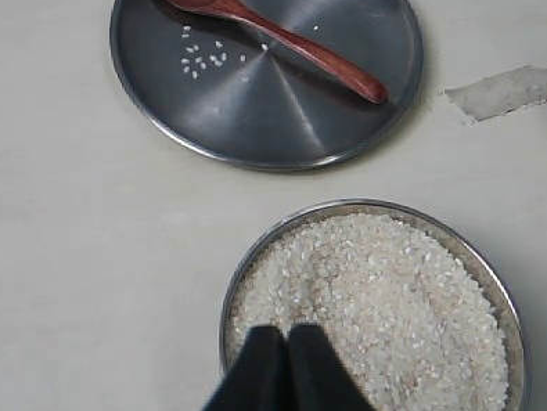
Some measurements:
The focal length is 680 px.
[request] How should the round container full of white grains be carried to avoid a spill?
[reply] Keep it level and move slowly.
[request] How far is the spoon @ [267, 26] from me, looking through this camera? Use mm. Roughly is fine. Tell me briefly.
[reply] Its depth is about 439 mm.
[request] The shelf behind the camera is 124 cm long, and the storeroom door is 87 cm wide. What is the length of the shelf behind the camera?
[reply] 124 cm
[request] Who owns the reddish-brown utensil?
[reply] The photo can't tell us who owns it.
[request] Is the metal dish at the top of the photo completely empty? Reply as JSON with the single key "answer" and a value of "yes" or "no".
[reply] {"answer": "no"}
[request] quick q: the bowl @ [511, 325] under 460 mm from the cam? True or false?
[reply] True.
